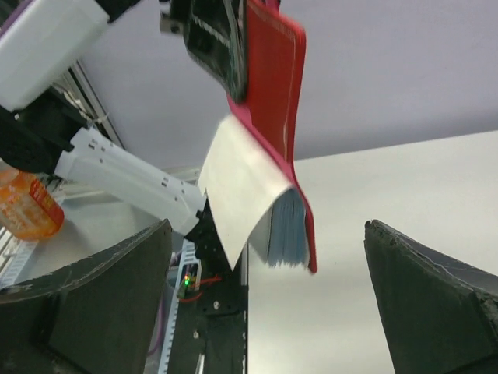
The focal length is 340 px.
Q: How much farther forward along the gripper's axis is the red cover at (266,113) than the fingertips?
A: approximately 0.054 m
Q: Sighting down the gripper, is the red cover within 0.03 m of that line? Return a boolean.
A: true
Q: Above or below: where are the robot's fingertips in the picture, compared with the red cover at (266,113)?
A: below
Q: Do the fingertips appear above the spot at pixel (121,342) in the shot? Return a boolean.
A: true
